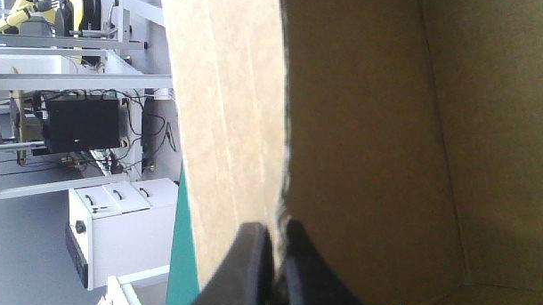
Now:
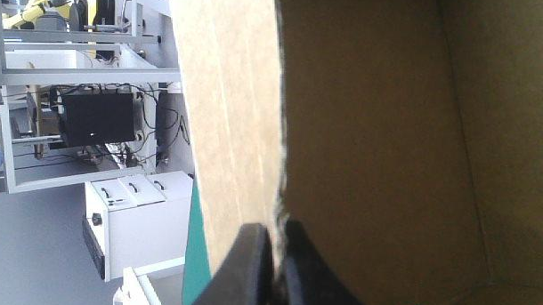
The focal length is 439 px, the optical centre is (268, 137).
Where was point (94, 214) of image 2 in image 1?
[78, 222]
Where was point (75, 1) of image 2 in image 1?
[60, 6]
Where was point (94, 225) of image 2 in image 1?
[78, 233]
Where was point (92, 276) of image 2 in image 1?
[74, 285]
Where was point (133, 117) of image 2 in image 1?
[119, 124]
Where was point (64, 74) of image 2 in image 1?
[49, 79]
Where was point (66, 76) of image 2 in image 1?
[51, 81]
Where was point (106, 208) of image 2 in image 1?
[90, 215]
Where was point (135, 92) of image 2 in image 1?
[121, 98]
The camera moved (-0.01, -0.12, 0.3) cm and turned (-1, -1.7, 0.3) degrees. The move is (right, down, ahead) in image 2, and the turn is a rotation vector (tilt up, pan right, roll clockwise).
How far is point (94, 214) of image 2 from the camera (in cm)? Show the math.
In image 1: (78, 222)
Lens distortion: small
With the camera's turn undone = (78, 222) rotated by (1, 1.7, -0.3) degrees = (94, 214)
Disparity in x = 94 − 94 = 0 px, too small to triangulate
Estimated depth ≈ 322.6 cm
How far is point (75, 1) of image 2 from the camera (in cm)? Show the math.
In image 1: (60, 6)
Lens distortion: small
With the camera's turn undone = (60, 6) rotated by (1, 1.7, -0.3) degrees = (74, 0)
Disparity in x = 74 − 75 = -1 px, too small to triangulate
Estimated depth ≈ 518.7 cm
